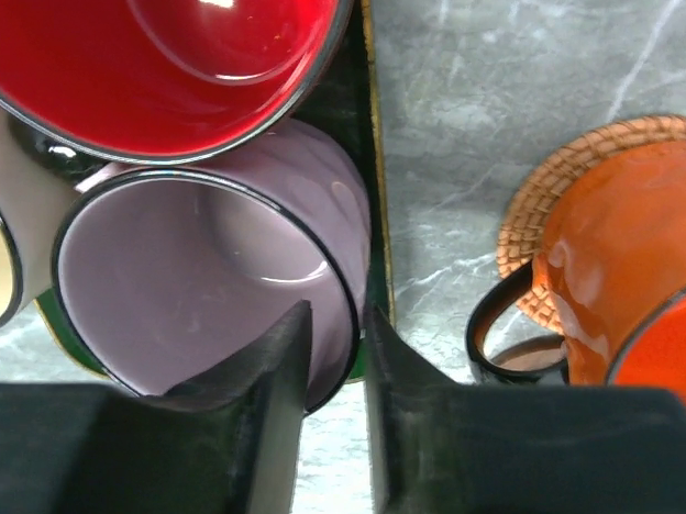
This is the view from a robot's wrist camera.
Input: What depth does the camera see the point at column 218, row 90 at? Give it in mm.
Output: approximately 162 mm
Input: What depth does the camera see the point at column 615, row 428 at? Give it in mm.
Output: approximately 31 mm
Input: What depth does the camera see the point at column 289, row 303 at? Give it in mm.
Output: approximately 193 mm
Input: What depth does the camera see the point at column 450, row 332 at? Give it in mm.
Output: approximately 224 mm
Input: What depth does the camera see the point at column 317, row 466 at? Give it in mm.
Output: approximately 295 mm
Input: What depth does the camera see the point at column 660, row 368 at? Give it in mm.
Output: approximately 161 mm
